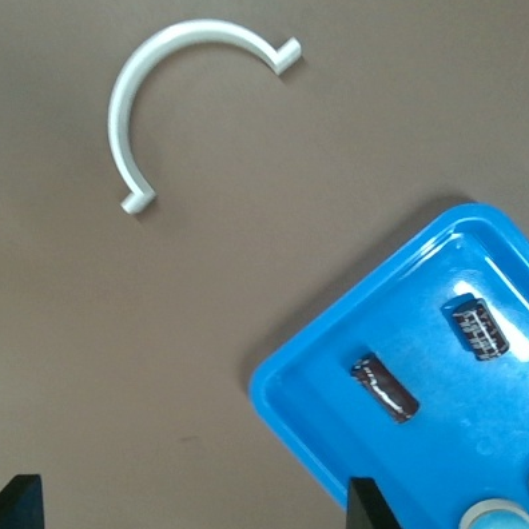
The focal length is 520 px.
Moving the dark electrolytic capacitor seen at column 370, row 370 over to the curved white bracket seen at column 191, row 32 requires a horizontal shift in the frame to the left.
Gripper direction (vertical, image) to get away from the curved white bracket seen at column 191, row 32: down.
